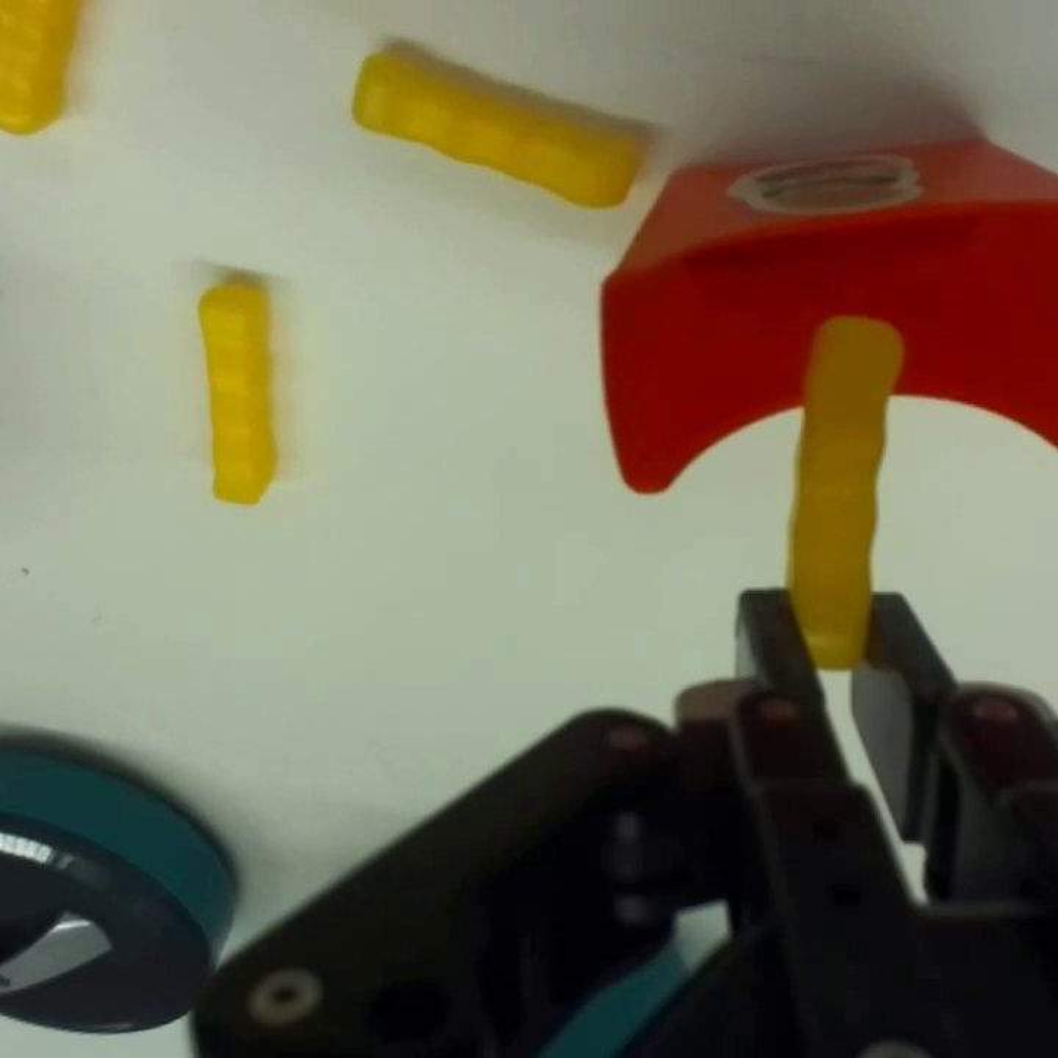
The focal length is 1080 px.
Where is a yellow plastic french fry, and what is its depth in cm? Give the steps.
Location: (841, 470)
Opposite edges: (796, 487), (876, 497)
Span in the image = √((876 - 796)² + (497 - 487)²) = 81 px
Actual span ≈ 1.2 cm
Depth = focal length · actual span / span in the image = 1080 · 1.2 / 81 = 16.0 cm
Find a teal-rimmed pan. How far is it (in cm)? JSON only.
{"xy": [38, 882], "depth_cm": 31.2}
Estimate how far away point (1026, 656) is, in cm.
27.8
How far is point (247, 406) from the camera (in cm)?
24.0
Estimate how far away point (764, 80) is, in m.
0.200
